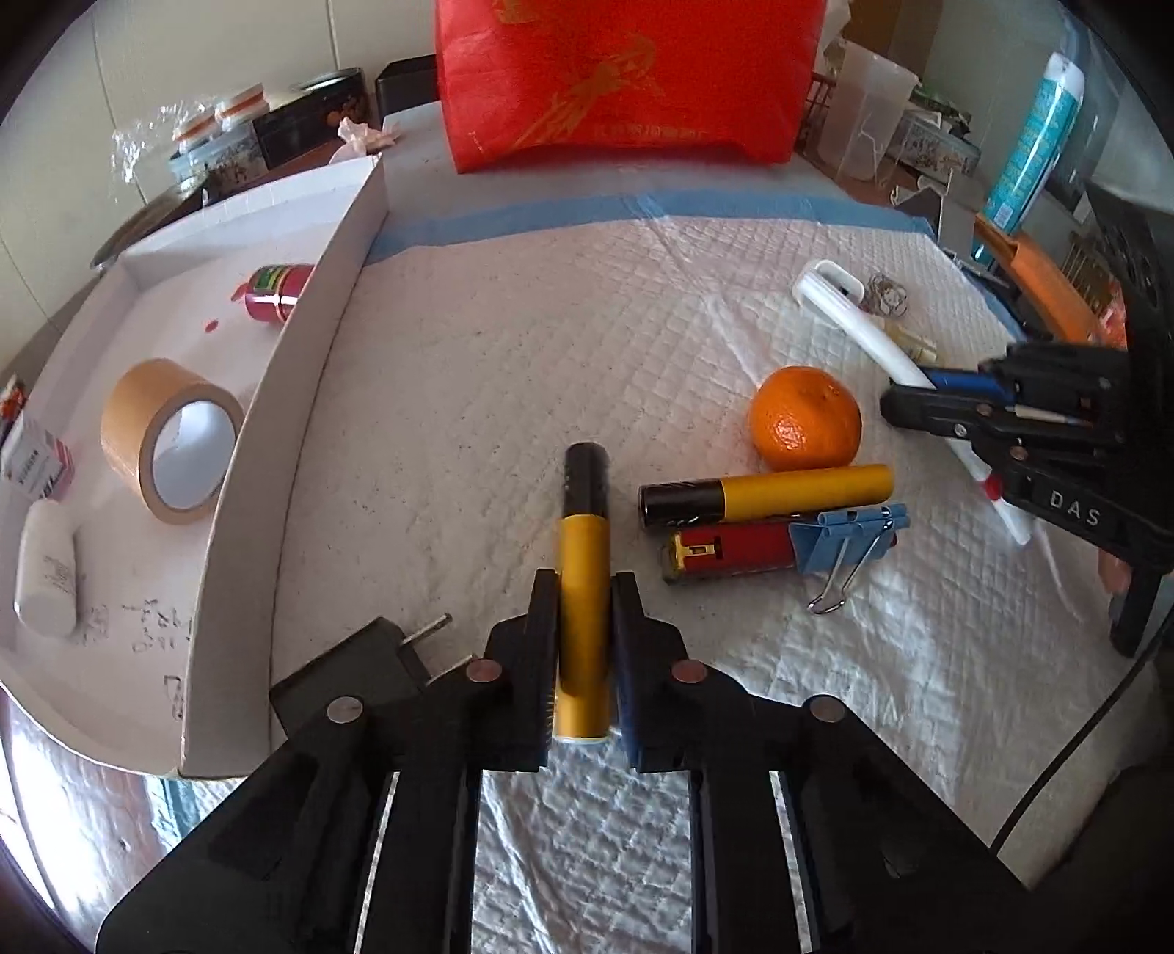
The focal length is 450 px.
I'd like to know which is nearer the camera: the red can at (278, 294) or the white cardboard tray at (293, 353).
the white cardboard tray
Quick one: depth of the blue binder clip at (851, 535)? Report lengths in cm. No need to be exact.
11 cm
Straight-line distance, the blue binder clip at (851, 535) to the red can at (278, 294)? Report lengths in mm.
229 mm
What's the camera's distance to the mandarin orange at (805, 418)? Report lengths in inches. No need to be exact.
5 in
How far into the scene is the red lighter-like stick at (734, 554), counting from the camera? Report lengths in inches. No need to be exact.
5 in
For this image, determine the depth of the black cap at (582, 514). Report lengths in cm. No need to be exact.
12 cm
